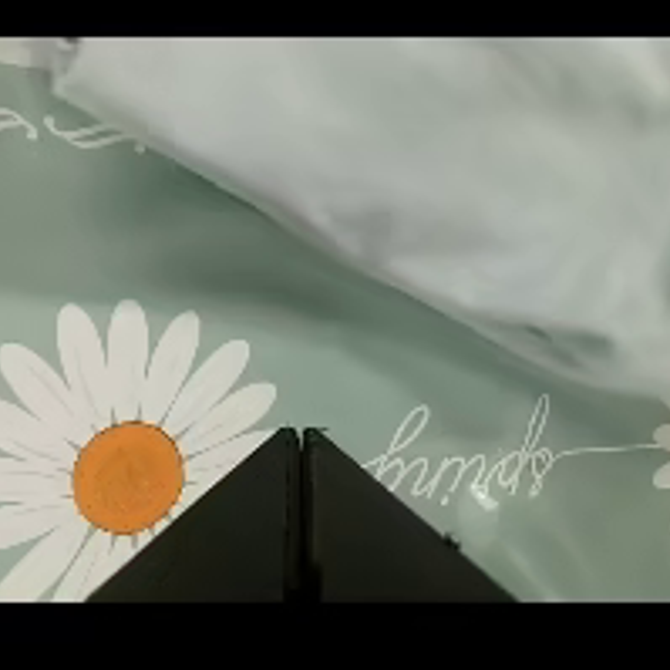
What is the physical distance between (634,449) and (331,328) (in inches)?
6.86

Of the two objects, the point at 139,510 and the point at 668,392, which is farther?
the point at 668,392

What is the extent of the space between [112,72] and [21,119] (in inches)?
1.36

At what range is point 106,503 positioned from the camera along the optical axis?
10.57 inches

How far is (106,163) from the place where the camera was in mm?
267

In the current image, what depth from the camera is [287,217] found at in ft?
0.98

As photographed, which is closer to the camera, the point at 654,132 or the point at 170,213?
the point at 170,213

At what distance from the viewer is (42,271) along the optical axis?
10.14 inches

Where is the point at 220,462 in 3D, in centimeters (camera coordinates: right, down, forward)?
(-4.1, 4.6, 28.8)

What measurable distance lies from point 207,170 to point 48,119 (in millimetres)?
55

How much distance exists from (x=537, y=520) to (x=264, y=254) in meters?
0.17

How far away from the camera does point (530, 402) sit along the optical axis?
0.36 m

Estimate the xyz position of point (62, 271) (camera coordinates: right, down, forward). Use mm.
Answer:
(-89, -21, 261)

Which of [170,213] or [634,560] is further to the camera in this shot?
[634,560]

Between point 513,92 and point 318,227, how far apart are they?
11.3 cm

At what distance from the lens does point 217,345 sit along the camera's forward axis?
287 mm

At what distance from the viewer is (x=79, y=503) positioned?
0.867ft

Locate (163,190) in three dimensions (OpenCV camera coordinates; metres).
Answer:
(-0.059, -0.050, 0.276)

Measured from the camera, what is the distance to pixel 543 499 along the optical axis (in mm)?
363

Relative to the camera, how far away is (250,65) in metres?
0.29

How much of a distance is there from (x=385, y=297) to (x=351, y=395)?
41mm
